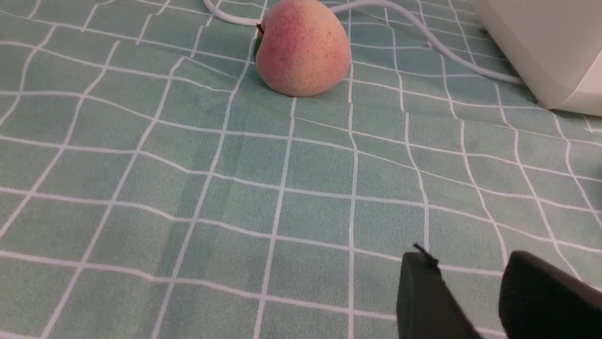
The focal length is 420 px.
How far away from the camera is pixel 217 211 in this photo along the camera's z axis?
0.596ft

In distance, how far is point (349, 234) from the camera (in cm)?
18.6

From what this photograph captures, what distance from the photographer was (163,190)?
0.601 feet

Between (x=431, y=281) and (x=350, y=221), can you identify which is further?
(x=350, y=221)

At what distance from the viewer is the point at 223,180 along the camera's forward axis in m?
0.19

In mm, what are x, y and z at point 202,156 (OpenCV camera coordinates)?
(-48, -9, 202)

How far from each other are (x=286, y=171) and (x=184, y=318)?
0.08m

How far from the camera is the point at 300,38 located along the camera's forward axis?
22.0 centimetres

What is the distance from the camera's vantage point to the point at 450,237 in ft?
0.64

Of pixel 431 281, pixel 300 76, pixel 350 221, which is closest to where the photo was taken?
pixel 431 281

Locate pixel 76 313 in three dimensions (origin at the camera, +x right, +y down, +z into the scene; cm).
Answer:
(-7.5, 4.6, 14.2)

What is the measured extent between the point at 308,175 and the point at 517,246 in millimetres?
104

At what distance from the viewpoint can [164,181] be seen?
0.611ft

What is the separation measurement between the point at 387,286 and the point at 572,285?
8.7 cm

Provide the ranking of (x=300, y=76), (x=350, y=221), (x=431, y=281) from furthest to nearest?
(x=300, y=76)
(x=350, y=221)
(x=431, y=281)

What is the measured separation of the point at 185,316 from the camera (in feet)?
0.49

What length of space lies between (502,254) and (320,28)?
0.467 feet

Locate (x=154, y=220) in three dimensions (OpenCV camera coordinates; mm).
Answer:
(-60, 19, 172)

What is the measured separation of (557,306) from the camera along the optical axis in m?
0.09

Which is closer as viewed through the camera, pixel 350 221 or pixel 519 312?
pixel 519 312
